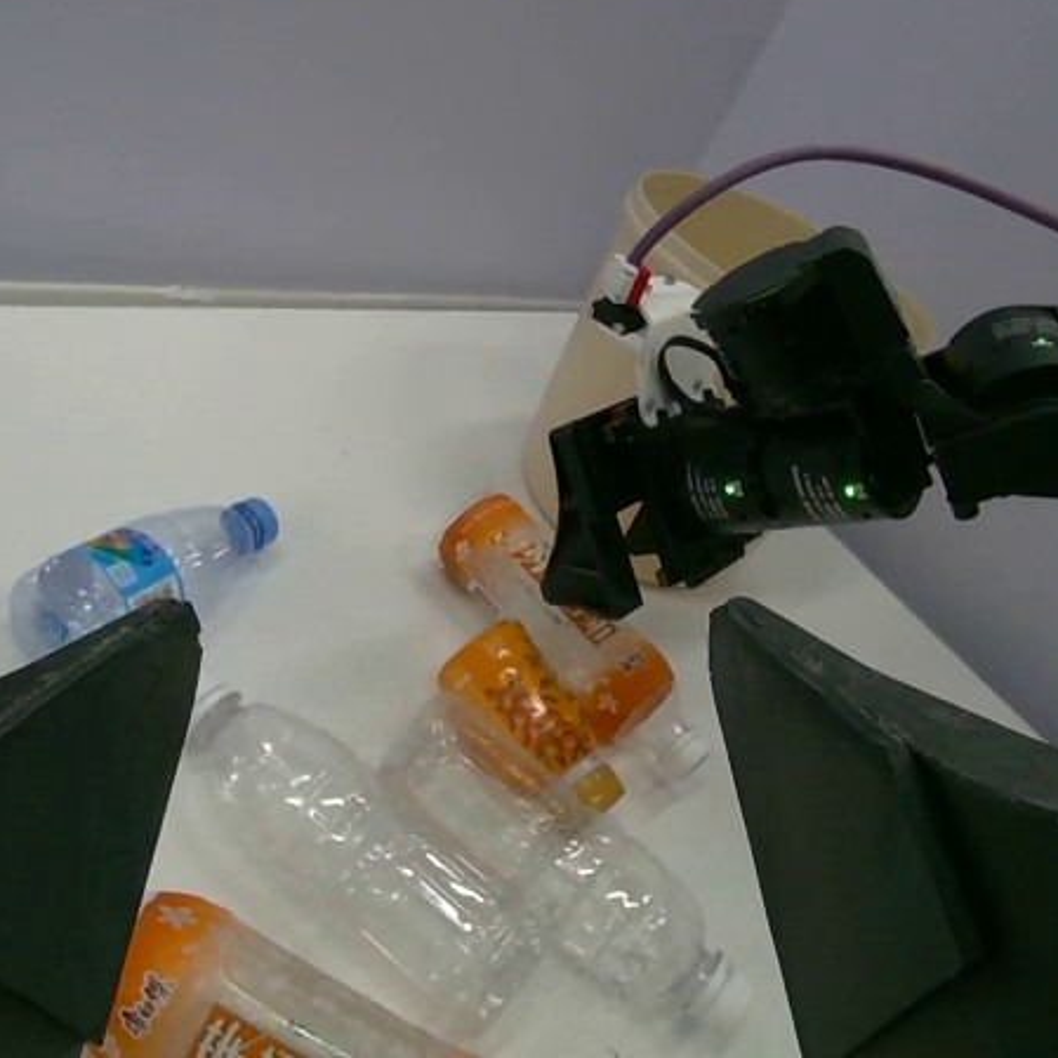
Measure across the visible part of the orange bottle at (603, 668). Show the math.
Actual size: about 21.9 cm
Opposite edges: (462, 512), (693, 767)
Size in pixels = sqrt((693 - 462)^2 + (767 - 512)^2) = 344 px
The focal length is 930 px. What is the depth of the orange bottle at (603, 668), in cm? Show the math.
Depth = focal length * actual size / size in pixels = 930 * 21.9 / 344 = 59.2 cm
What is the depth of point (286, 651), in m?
0.532
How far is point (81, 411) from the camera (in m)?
0.620
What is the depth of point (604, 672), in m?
0.534
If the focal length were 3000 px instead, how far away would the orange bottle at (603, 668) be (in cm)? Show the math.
Depth = focal length * actual size / size in pixels = 3000 * 21.9 / 344 = 191.0 cm
